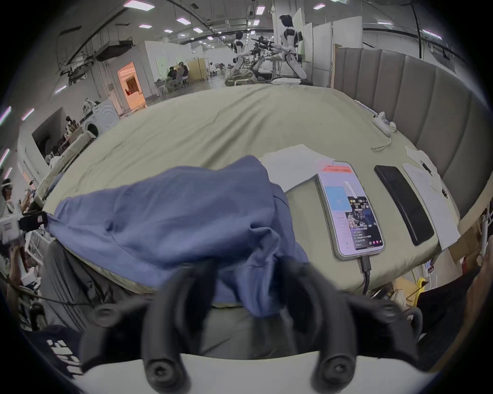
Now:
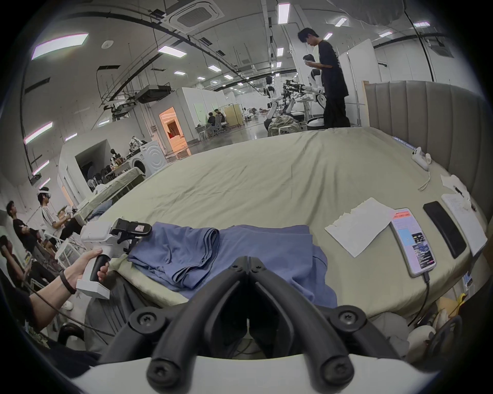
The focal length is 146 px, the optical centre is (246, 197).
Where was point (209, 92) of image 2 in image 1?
[175, 46]
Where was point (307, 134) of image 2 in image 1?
[258, 86]
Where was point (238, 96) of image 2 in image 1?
[207, 51]
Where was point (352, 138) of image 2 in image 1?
[307, 93]
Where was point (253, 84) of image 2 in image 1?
[224, 39]
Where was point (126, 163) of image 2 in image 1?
[80, 128]
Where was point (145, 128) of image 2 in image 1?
[102, 87]
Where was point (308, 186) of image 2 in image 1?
[225, 130]
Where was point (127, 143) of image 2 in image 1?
[81, 107]
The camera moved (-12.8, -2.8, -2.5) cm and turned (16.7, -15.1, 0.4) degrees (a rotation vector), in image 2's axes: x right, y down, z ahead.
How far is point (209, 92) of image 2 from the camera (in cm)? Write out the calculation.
Match in image 1: (175, 46)
Lens distortion: too large to triangulate
Depth by eye ≈ 670.0 cm
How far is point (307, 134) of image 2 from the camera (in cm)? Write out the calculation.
Match in image 1: (258, 86)
Lens distortion: too large to triangulate
Depth by eye ≈ 89.3 cm
